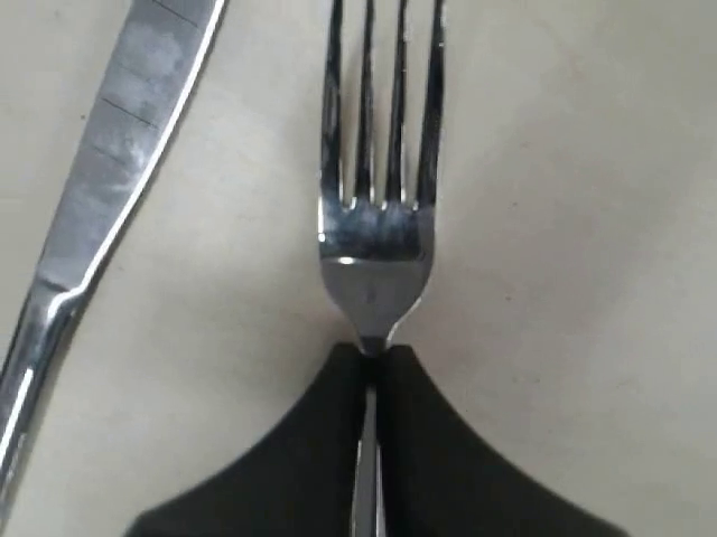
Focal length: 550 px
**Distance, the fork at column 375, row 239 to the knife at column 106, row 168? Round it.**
Roughly 6 centimeters

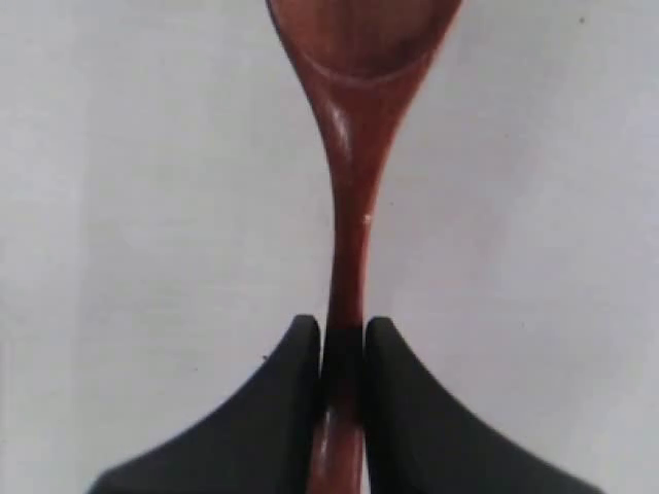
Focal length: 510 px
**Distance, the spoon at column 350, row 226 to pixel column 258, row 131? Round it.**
Roughly 3 centimeters

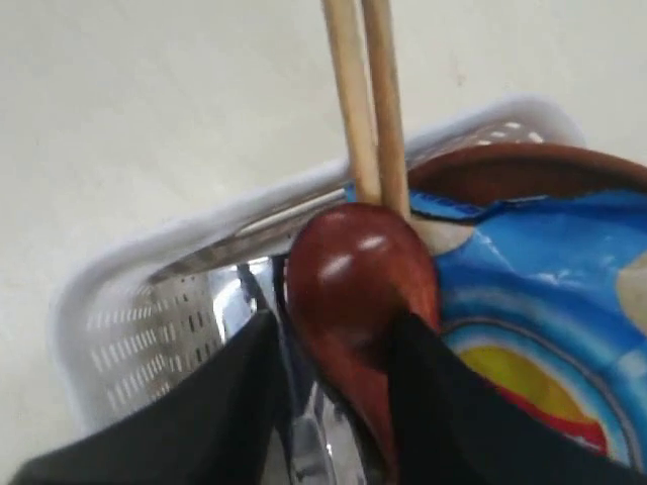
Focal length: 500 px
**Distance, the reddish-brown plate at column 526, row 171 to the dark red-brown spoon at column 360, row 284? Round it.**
Roughly 5 centimeters

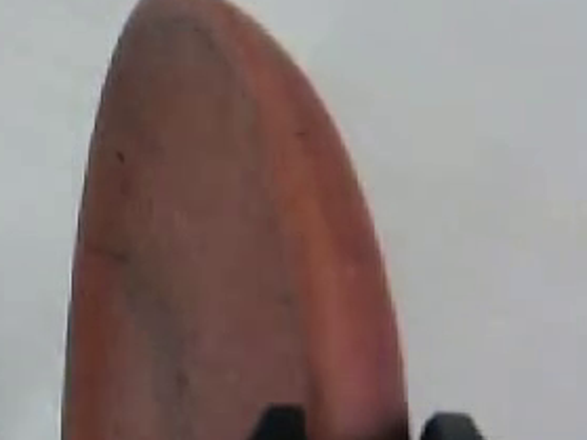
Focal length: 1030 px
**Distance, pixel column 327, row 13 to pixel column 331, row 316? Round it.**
Roughly 31 centimeters

